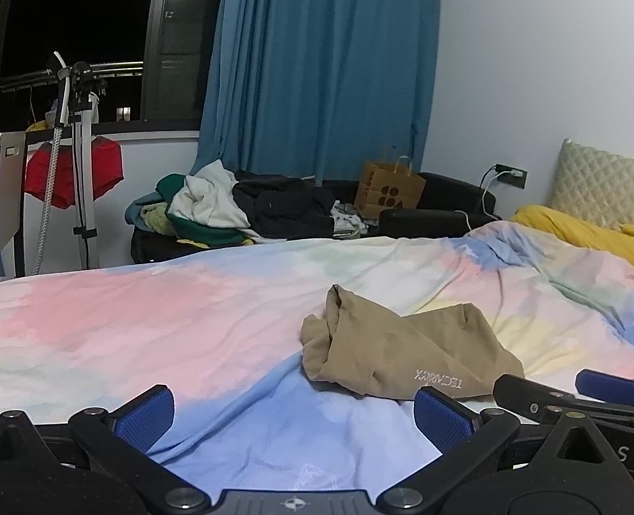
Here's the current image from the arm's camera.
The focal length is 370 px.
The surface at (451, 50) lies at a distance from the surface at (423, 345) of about 2126 millimetres.
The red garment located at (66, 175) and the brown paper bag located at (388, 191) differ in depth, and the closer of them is the red garment.
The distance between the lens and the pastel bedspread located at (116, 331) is 489 millimetres.
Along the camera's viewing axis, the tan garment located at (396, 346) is 450 millimetres out.
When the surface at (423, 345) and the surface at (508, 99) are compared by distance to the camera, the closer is the surface at (423, 345).
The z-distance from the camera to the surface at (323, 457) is 341 millimetres.
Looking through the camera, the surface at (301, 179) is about 1481 millimetres away.
